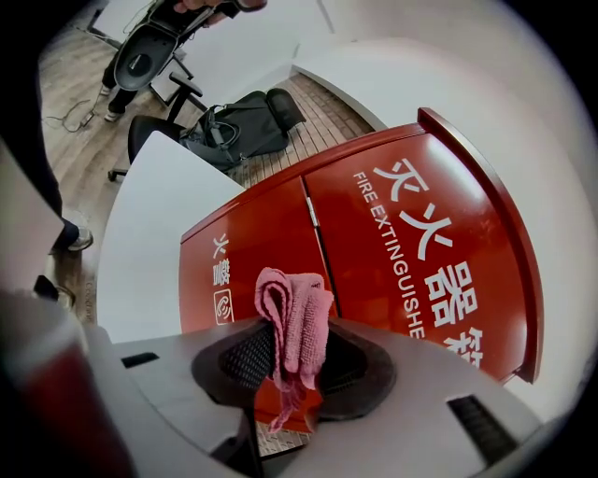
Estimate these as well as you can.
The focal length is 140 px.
The camera sees the spot at [291, 184] at a depth of 17.3 centimetres.
In camera coordinates, the spot at [405, 284] has a depth of 9.5 centimetres.
The spot at [240, 195] has a depth from the camera of 21.0 centimetres.
The direct distance between the spot at [405, 284] and the spot at [291, 184] works out to 16.4 centimetres.
